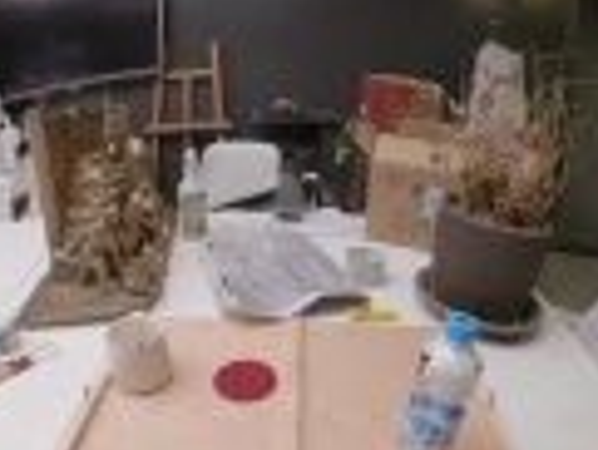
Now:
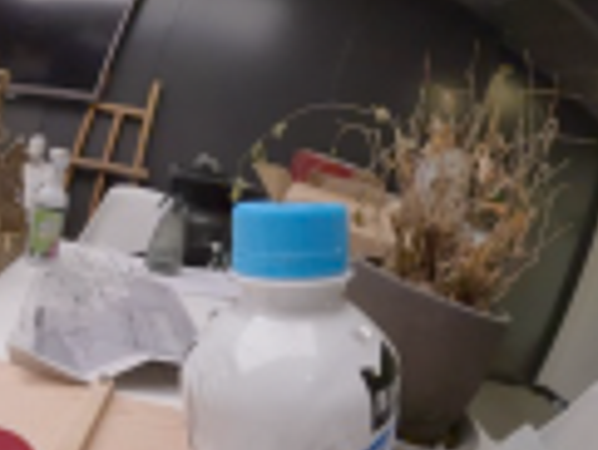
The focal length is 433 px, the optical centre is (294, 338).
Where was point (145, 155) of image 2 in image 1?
[224, 108]
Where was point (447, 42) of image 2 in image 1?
out of view
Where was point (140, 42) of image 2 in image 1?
[183, 10]
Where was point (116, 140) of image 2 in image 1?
[192, 102]
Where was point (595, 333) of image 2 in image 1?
out of view
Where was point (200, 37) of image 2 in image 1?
out of view
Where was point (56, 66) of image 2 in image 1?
[111, 53]
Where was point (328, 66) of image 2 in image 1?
out of view
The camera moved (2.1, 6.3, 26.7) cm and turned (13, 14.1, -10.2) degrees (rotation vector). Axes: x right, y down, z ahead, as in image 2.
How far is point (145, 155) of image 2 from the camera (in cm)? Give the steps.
Same point in image 1: (224, 108)
Lens distortion: too large to triangulate
Depth ~ 216.6 cm
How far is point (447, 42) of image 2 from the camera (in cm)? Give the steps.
Same point in image 1: out of view, so can't triangulate
Depth ~ 222.6 cm
